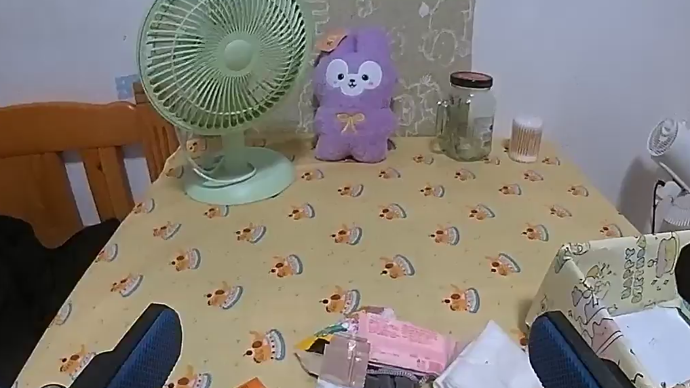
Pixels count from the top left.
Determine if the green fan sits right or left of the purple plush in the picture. left
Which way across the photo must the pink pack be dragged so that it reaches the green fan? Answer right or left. left
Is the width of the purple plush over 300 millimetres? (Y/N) N
